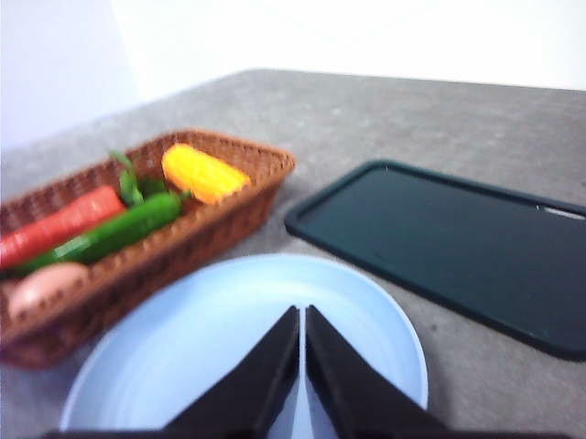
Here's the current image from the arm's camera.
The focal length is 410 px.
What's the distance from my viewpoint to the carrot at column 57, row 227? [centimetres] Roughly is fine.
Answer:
36
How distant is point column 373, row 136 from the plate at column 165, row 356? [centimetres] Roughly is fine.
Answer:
40
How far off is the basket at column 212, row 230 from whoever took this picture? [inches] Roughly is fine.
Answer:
13
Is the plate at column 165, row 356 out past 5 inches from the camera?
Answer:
yes
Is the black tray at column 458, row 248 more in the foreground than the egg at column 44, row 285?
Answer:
no
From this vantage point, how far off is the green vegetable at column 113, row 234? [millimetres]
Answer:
348
